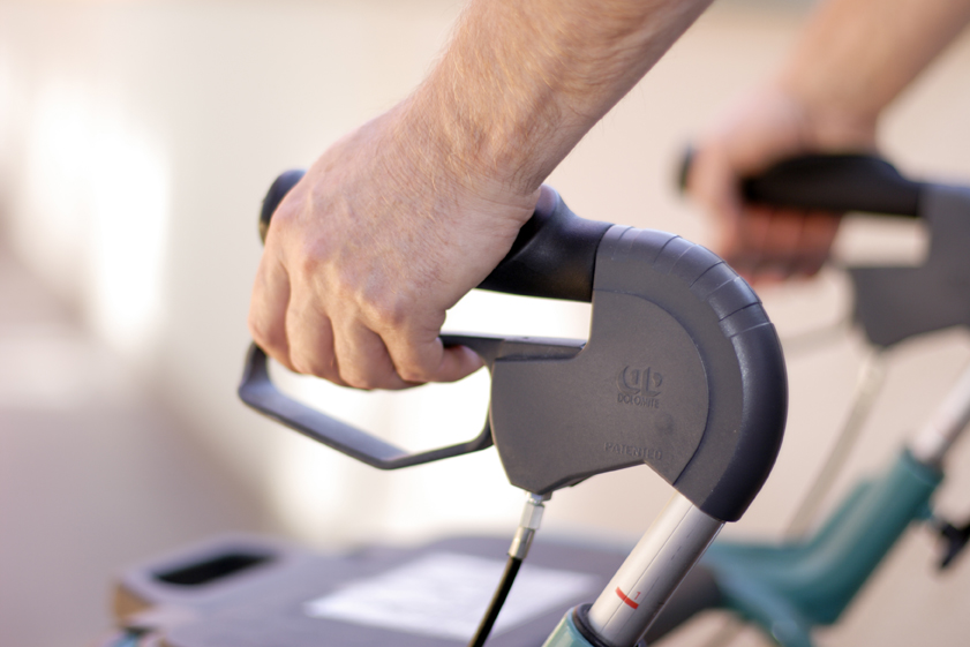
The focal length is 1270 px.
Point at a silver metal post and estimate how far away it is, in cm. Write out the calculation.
Position in the image: (652, 572)
Endpoints: (602, 640), (699, 510)
Apparent size = sqrt((699 - 602)^2 + (640 - 510)^2) = 162 px
True size ≈ 5.6 cm
Distance = focal length * true size / apparent size = 1270 * 5.6 / 162 = 43.9 cm
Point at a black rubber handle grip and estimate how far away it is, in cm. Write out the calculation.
Position in the image: (529, 257)
Endpoints: (263, 198), (592, 261)
Apparent size = sqrt((592 - 263)^2 + (261 - 198)^2) = 335 px
True size ≈ 12.4 cm
Distance = focal length * true size / apparent size = 1270 * 12.4 / 335 = 47.0 cm
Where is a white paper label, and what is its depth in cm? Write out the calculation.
Position in the image: (450, 596)
Endpoints: (305, 606), (600, 582)
Apparent size = sqrt((600 - 305)^2 + (606 - 582)^2) = 296 px
True size ≈ 14.9 cm
Distance = focal length * true size / apparent size = 1270 * 14.9 / 296 = 63.9 cm
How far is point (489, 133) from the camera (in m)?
0.446
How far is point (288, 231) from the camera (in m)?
0.482
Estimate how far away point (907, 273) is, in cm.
66.2
